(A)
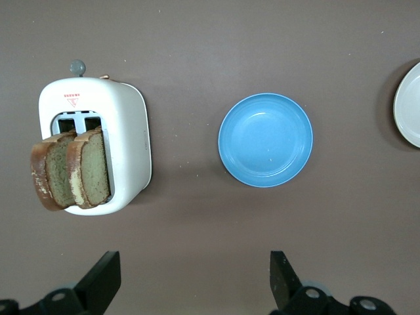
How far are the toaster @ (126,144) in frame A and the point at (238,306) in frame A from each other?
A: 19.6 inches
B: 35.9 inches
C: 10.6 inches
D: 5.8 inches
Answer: A: 19.6 inches
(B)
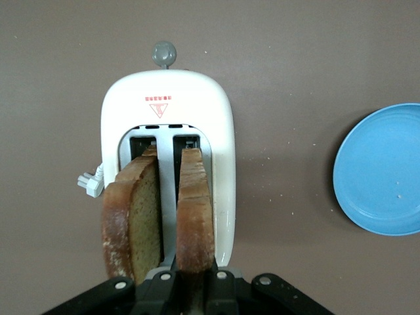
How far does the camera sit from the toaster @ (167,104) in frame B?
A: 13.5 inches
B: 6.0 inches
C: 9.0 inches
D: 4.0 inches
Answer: C: 9.0 inches
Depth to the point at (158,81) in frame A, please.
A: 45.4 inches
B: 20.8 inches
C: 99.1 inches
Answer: B: 20.8 inches
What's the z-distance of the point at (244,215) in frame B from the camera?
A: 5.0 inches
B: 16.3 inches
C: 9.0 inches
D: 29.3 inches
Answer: B: 16.3 inches
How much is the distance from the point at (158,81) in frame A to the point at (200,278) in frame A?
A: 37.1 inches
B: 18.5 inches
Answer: B: 18.5 inches
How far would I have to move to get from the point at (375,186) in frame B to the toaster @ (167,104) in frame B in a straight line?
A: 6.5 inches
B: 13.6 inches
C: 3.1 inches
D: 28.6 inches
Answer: B: 13.6 inches
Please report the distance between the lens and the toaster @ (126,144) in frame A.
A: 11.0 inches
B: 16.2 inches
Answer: B: 16.2 inches
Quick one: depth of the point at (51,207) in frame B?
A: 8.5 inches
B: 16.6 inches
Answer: B: 16.6 inches
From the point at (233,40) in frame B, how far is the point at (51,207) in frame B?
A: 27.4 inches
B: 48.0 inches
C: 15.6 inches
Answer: C: 15.6 inches
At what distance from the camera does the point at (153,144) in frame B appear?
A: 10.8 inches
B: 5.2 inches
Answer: A: 10.8 inches
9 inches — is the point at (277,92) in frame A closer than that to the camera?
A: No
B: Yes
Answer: A: No
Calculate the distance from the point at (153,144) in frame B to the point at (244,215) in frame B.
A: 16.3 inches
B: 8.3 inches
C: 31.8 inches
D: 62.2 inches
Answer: B: 8.3 inches
